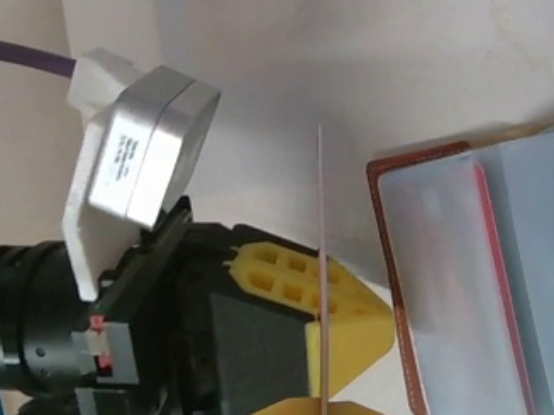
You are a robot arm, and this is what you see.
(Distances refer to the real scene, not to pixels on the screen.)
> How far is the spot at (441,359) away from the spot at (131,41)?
Roughly 379 millimeters.
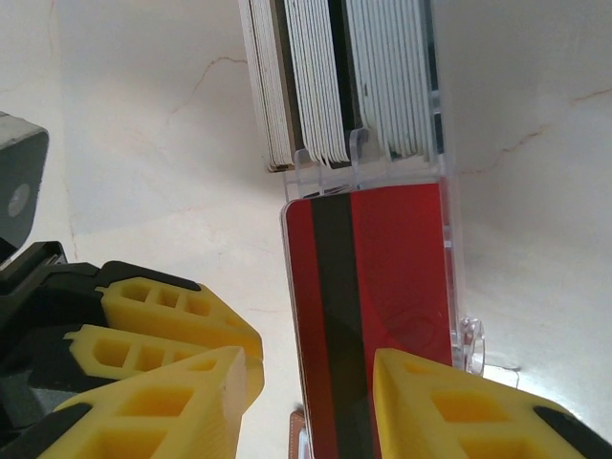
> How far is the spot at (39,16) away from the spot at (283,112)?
Roughly 350 millimeters.
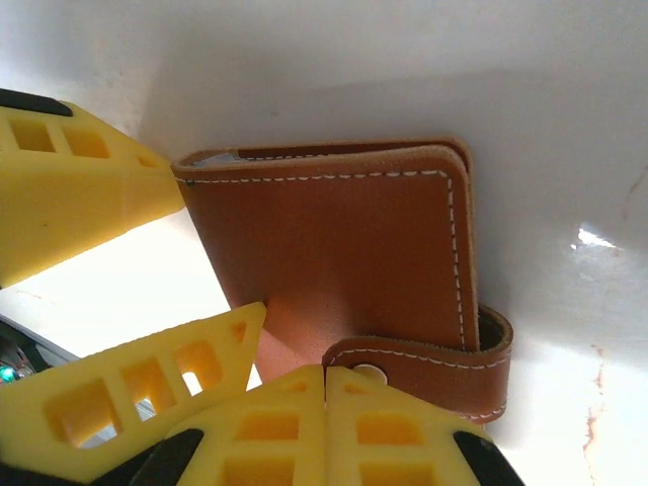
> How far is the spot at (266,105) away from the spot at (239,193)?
Roughly 23 millimeters.
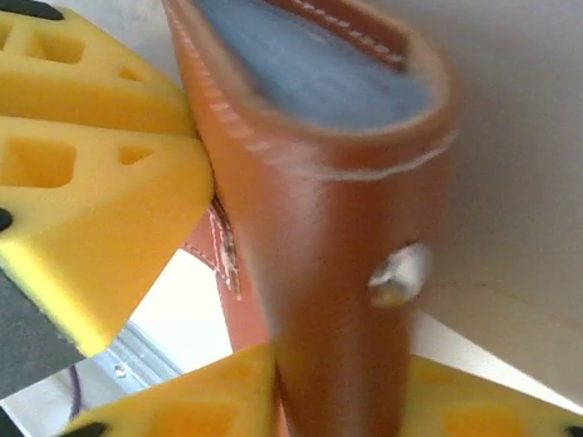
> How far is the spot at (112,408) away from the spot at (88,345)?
Roughly 22 millimeters.
